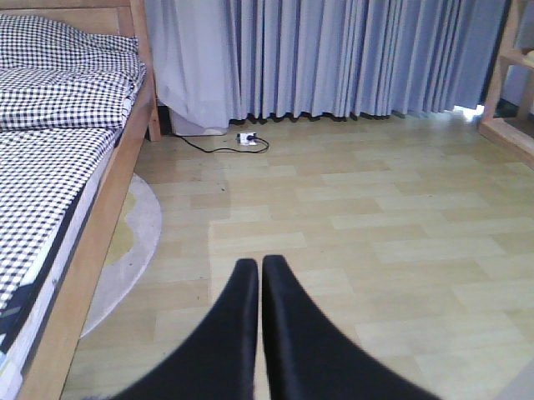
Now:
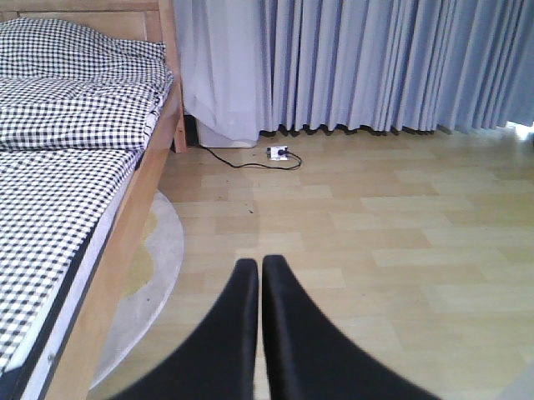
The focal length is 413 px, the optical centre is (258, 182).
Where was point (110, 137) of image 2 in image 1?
[91, 116]
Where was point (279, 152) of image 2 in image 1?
[248, 138]
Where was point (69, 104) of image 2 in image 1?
[52, 89]
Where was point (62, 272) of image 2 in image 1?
[59, 219]
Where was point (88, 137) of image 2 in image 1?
[71, 117]
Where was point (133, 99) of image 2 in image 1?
[111, 84]
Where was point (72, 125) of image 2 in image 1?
[56, 107]
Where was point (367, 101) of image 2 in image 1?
[328, 89]
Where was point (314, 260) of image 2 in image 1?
[280, 227]
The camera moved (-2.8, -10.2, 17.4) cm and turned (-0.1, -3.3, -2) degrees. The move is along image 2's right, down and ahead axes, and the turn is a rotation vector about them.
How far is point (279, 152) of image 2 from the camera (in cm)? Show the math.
Same point in image 1: (248, 138)
Lens distortion: small
Corrected for the turn = (248, 138) rotated by (0.1, 3.3, 2) degrees = (273, 137)
Parallax in y = 137 - 152 = -15 px
Pixels from centre = 137 - 182 = -45 px
Depth = (focal length · move down - pixels from centre · move ahead) / parallax = (413 · (-10.2) - (-45) · 17.4) / (-15) = (-4212.6 - (-783)) / (-15) = -3429.6 / (-15) = 228.6 cm
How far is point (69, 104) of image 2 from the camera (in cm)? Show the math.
Same point in image 1: (52, 89)
Lens distortion: small
Corrected for the turn = (52, 89) rotated by (0.1, 3.3, 2) degrees = (84, 84)
Parallax in y = 84 - 104 = -20 px
Pixels from centre = 84 - 182 = -98 px
Depth = (focal length · move down - pixels from centre · move ahead) / parallax = (413 · (-10.2) - (-98) · 17.4) / (-20) = (-4212.6 - (-1705.2)) / (-20) = -2507.4 / (-20) = 125.4 cm
